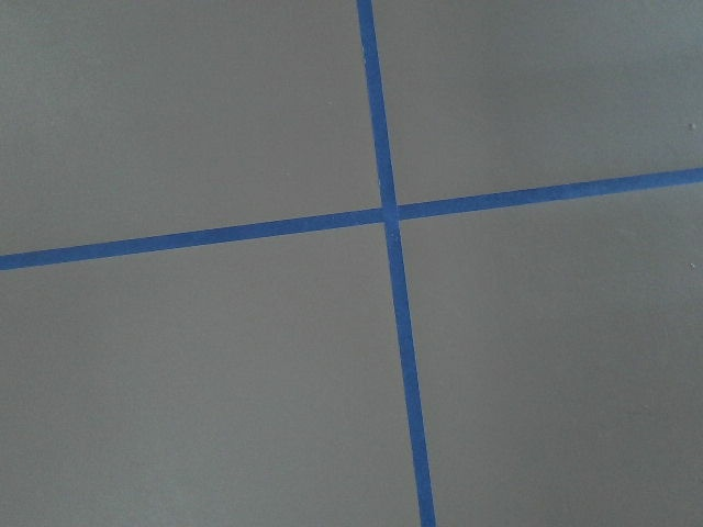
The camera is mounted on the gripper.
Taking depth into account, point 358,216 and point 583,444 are 21.6 cm apart.
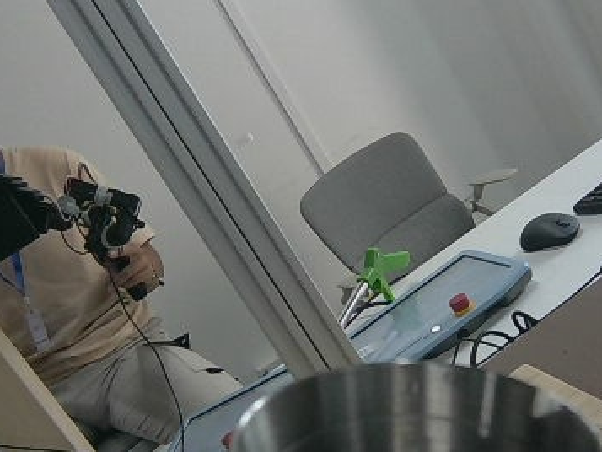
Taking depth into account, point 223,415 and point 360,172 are 114.7 cm apart.
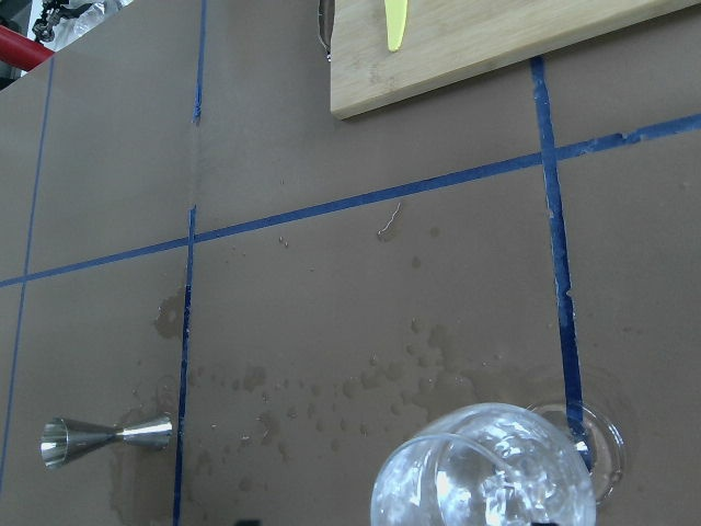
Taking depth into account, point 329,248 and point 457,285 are 13.4 cm apart.
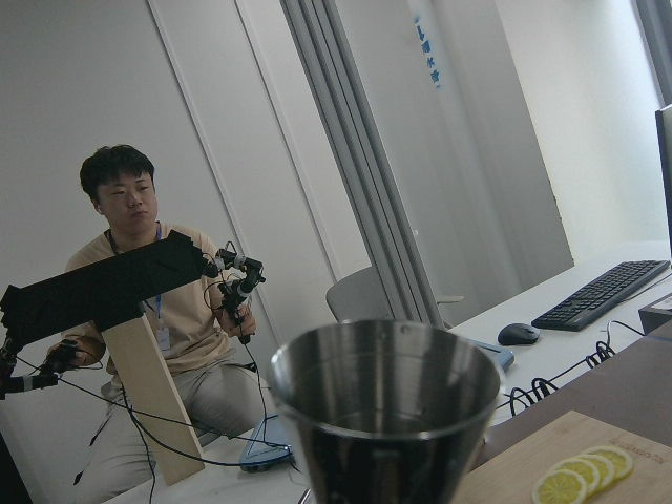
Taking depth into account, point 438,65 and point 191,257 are 193.4 cm apart.
